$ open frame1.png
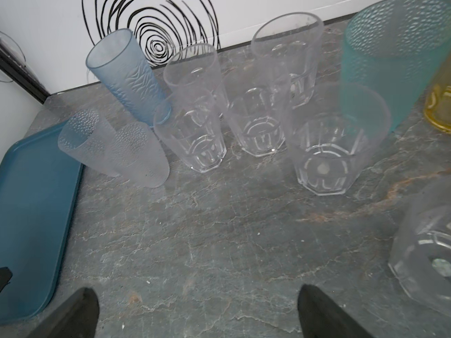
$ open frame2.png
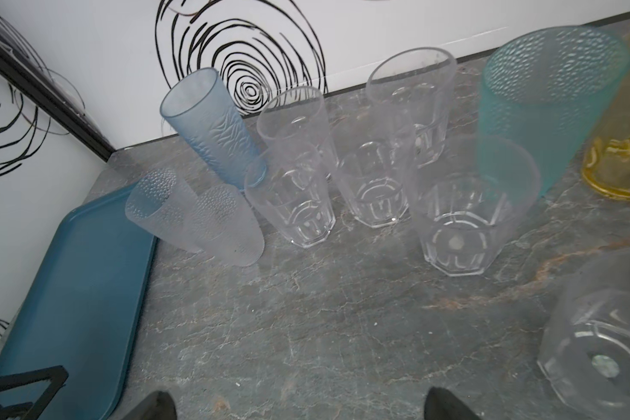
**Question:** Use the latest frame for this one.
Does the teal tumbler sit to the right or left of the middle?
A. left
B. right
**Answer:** B. right

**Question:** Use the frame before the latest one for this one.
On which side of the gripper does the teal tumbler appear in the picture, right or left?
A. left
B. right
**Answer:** B. right

